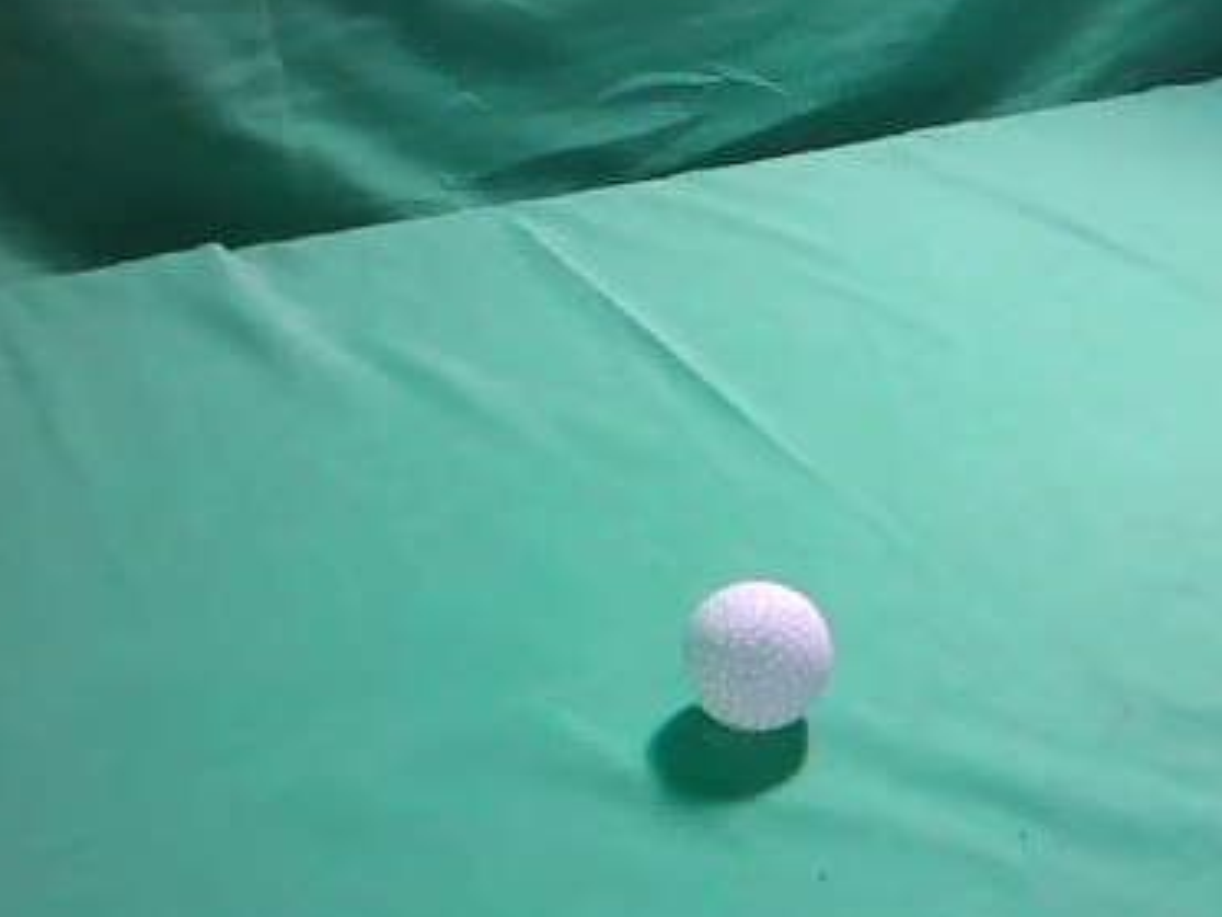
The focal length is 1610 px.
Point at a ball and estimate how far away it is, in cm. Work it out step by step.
Position in the image: (757, 635)
Edges: (760, 583), (760, 731)
Apparent size = 731 − 583 = 148 px
Physical size ≈ 3.9 cm
Distance = focal length × physical size ÷ apparent size = 1610 × 3.9 ÷ 148 = 42.4 cm
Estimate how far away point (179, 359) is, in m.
0.620
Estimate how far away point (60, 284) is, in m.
0.675
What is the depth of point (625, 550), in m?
0.513
